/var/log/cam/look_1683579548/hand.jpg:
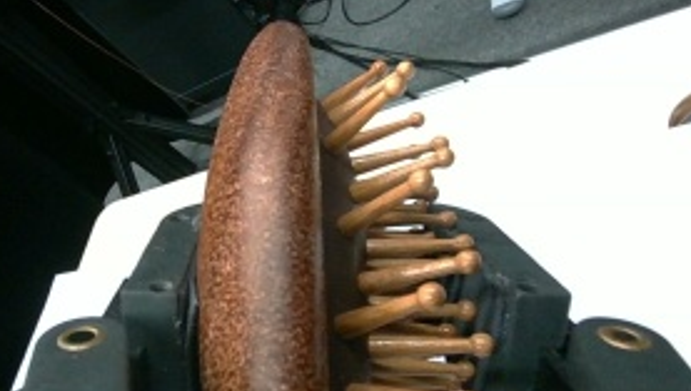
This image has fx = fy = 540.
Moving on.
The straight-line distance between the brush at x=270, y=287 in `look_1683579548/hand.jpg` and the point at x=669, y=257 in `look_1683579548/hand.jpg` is 24 cm.
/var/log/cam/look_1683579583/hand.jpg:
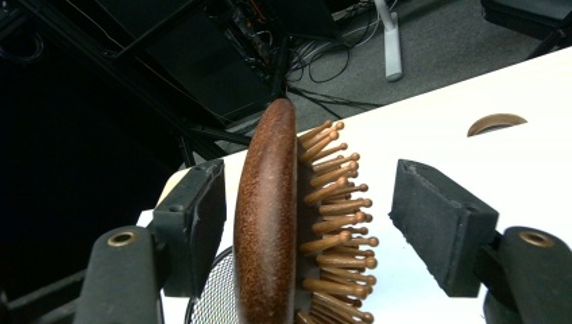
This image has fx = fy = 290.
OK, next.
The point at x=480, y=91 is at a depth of 31 cm.
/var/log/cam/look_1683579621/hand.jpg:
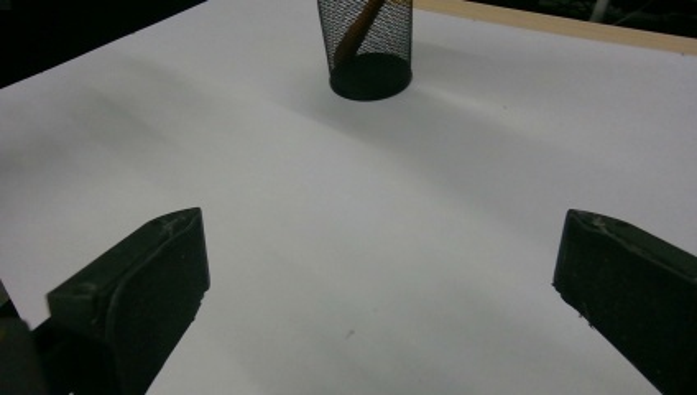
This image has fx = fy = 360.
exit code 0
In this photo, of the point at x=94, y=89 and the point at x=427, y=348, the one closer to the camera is the point at x=427, y=348.
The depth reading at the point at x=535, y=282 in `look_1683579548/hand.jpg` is 8 cm.
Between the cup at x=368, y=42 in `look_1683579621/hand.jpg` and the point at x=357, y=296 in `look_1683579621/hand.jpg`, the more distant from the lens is the cup at x=368, y=42 in `look_1683579621/hand.jpg`.
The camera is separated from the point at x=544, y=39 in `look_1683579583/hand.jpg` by 56 cm.
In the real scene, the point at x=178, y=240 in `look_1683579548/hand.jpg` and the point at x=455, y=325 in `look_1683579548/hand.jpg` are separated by 5 cm, point to point.
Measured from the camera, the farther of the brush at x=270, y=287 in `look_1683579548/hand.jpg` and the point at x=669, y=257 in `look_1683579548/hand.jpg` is the point at x=669, y=257 in `look_1683579548/hand.jpg`.
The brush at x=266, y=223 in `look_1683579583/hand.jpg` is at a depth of 8 cm.
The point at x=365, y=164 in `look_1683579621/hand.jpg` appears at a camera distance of 28 cm.
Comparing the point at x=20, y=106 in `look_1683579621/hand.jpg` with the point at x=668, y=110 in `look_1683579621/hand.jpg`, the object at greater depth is the point at x=20, y=106 in `look_1683579621/hand.jpg`.
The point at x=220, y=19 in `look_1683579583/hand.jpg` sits 159 cm from the camera.
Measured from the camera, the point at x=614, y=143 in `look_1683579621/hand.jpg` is 26 cm away.
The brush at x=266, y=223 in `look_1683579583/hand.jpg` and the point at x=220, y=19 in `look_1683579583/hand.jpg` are 174 cm apart.
